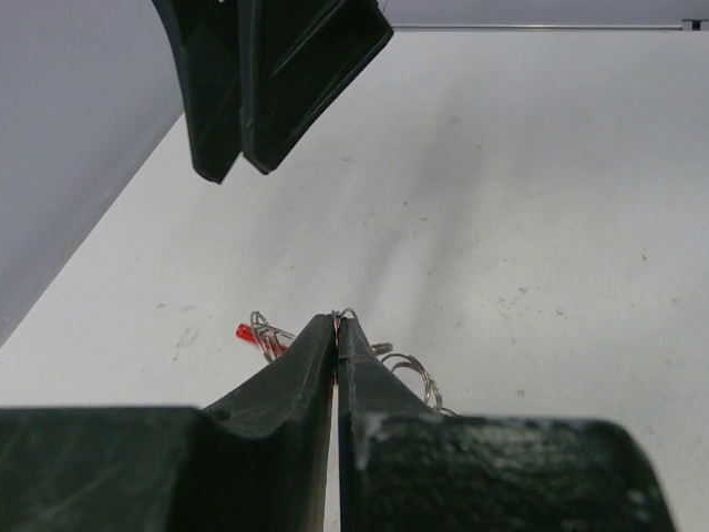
**Question:** Is the surface at (448, 37) more remote from the camera than the surface at (513, 204)?
A: No
B: Yes
**Answer:** B

**Question:** When you look at this picture and think about how far things are from the camera, which would you say is nearer, the surface at (569, 399) or the surface at (79, 362)?
A: the surface at (569, 399)
B: the surface at (79, 362)
**Answer:** A

**Question:** what depth is the surface at (422, 274) at
A: 141 mm
B: 441 mm
C: 249 mm
**Answer:** B

**Question:** Tell me how much more distant the surface at (227, 323) is than the surface at (334, 368).
A: 328 mm
B: 667 mm
**Answer:** A

